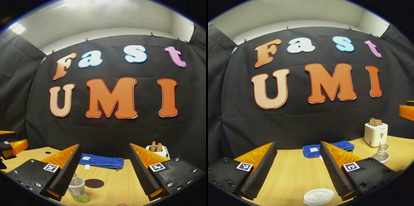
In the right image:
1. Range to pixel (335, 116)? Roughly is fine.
Around 25 inches.
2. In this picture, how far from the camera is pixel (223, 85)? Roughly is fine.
The camera is 21 inches from pixel (223, 85).
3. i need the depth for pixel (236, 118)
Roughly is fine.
The camera is 22 inches from pixel (236, 118).
